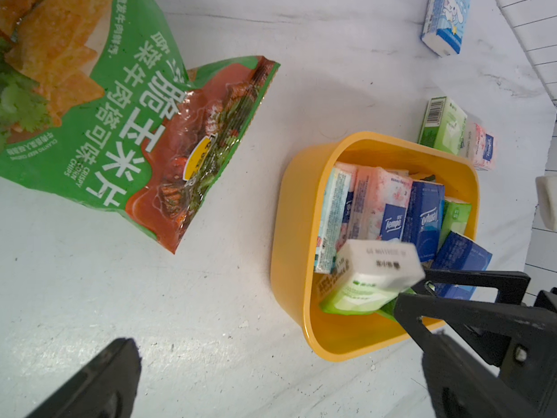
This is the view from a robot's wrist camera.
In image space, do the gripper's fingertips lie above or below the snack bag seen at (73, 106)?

below

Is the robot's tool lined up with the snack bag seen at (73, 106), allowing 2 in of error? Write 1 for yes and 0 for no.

0

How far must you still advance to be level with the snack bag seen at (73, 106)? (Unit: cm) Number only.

7.5

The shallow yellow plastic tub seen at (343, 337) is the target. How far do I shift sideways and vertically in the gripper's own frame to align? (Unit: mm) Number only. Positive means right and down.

(58, 135)

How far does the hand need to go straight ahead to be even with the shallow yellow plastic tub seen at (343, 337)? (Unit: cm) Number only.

10.5

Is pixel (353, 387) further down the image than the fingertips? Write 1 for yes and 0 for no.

1

